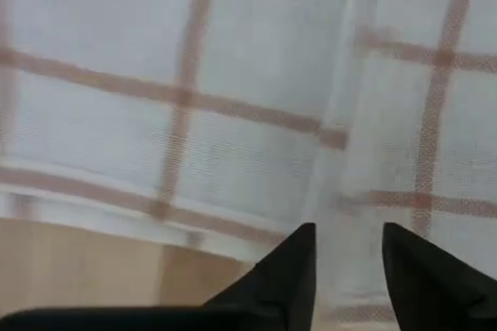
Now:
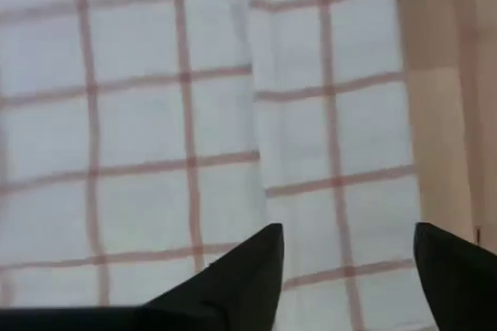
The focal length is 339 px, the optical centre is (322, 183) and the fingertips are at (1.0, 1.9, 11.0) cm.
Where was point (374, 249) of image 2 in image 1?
[470, 179]
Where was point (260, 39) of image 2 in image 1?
out of view
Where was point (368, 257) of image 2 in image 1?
[455, 187]
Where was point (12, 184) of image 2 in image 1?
out of view
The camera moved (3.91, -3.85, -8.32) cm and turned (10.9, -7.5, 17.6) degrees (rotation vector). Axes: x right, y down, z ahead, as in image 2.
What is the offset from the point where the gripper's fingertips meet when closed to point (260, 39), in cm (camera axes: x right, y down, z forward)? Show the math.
In image 1: out of view, so can't triangulate
Estimated depth: about 22.2 cm
Right of the camera = (x - centre x) * depth / focal length = (260 - 322) * 22.2 / 339 = -4.1 cm
Down from the camera = (y - centre y) * depth / focal length = (39 - 183) * 22.2 / 339 = -9.4 cm
Offset = (right, down, depth) - fingertips = (-4.1, -9.4, 22.2) - (1.0, 1.9, 11.0) = (-5.1, -11.3, 11.2) cm
Between the fingers? no
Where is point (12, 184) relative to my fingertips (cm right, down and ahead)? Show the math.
In image 1: out of view, so can't triangulate
Estimated depth: about 23.8 cm
Right of the camera: about -22.1 cm
Down from the camera: about 0.1 cm
Offset = (right, down, depth) - fingertips = (-22.1, 0.1, 23.8) - (1.0, 1.9, 11.0) = (-23.1, -1.8, 12.8) cm
Between the fingers? no
